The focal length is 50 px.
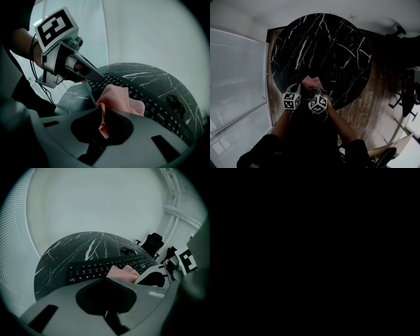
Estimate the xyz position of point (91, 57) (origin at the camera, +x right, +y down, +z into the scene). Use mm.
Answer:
(-254, -504, 871)

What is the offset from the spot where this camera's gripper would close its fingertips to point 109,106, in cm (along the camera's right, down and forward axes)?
(1.7, 0.0, 0.0)

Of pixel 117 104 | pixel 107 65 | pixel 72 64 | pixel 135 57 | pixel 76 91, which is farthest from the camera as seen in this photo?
pixel 135 57

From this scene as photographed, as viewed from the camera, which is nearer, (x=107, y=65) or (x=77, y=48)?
(x=77, y=48)

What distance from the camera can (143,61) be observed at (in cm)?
63.6

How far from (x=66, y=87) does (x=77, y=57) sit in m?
1.160

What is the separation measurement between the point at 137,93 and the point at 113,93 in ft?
0.244

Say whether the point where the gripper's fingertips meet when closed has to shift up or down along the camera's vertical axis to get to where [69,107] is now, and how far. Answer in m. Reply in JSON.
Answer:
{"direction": "down", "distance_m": 0.029}

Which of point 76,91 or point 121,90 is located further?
point 76,91

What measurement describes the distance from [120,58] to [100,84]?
1.129 m

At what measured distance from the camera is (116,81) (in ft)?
0.610

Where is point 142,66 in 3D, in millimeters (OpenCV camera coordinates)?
(337, -155, 368)

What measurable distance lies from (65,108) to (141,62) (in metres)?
1.015

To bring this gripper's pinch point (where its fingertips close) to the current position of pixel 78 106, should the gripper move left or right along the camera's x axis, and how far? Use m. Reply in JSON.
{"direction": "left", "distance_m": 0.076}

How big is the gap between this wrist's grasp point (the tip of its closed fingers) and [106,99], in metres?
0.019

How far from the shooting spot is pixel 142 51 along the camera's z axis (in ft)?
1.880

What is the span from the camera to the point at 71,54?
69 millimetres

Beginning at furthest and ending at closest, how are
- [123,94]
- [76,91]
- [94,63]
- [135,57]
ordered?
1. [94,63]
2. [135,57]
3. [76,91]
4. [123,94]

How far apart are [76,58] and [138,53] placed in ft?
3.141

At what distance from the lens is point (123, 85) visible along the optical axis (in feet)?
0.530

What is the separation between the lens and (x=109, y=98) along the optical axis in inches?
4.35

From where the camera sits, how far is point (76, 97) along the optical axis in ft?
0.557

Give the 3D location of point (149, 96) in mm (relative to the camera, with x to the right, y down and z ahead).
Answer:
(128, 38, 112)

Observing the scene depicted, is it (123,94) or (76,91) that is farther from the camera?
(76,91)

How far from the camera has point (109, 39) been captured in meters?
0.800

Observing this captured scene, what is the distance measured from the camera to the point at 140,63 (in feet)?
2.281

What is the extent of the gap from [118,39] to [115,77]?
114.9 cm
